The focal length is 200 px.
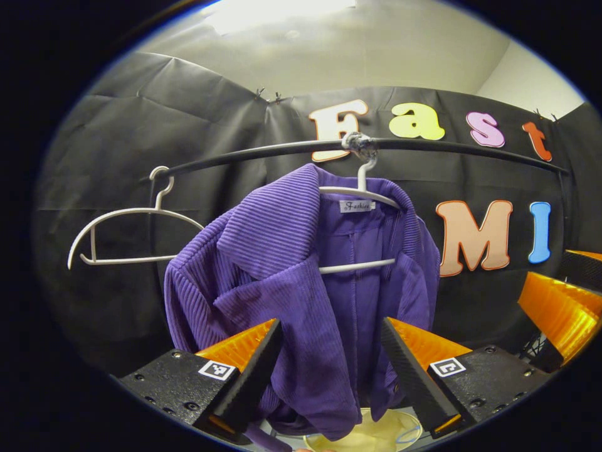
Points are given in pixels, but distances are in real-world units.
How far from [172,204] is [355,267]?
1.848ft

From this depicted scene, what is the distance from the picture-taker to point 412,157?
0.624 metres

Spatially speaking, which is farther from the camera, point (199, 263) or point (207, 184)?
point (207, 184)

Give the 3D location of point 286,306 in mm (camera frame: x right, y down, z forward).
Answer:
(-14, 74, 153)

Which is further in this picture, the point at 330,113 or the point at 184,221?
the point at 330,113

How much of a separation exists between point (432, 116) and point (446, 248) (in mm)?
647

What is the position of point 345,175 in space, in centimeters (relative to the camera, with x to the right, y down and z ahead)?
(17.3, -22.8, 75.7)

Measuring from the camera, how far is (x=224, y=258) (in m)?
0.156

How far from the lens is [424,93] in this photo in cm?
63.1

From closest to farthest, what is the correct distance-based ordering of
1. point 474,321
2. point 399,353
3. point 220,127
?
1. point 399,353
2. point 474,321
3. point 220,127

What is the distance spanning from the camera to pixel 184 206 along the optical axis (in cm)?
56.1

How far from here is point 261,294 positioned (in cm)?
15.4

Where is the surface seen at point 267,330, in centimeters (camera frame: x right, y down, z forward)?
(-2.6, 8.2, 12.3)

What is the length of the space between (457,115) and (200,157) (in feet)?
3.572

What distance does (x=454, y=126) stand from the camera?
566 millimetres

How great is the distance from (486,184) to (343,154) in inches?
23.41

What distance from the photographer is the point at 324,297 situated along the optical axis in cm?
16.0

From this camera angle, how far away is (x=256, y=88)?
95.8cm

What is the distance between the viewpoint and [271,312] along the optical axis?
0.511 feet

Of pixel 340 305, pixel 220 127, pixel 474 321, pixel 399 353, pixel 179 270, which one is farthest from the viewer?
pixel 220 127

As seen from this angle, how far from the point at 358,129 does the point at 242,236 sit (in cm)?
83.1

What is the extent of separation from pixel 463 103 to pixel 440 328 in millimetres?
1155
